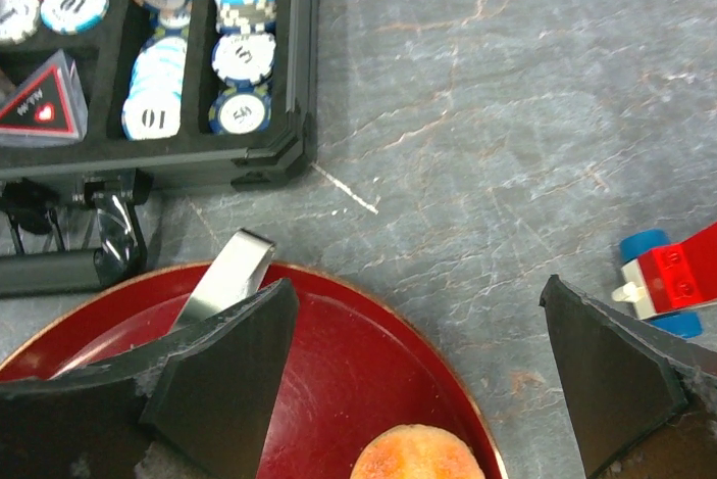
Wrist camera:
remaining TCP advance to the black case at 196,160 (m)? No need to be exact. Return JSON.
Answer:
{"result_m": 0.10}
Say how far the tool tip is from the orange round at 415,454. I need it in m. No need to be exact. Return JSON.
Answer:
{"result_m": 0.10}
What's the z-distance of the red tray at 370,381 from the camera (m)? No need to be exact. Return JSON.
Answer:
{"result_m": 0.25}
Give the horizontal offset in the image from the fingertips to the red tray at 370,381. I need it in m. No need to be exact. Return JSON. Count right as positive.
Answer:
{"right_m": -0.03}
Is the black case at 196,160 found on the right side of the jaws from the camera's view? Return JSON.
Answer:
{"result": false}
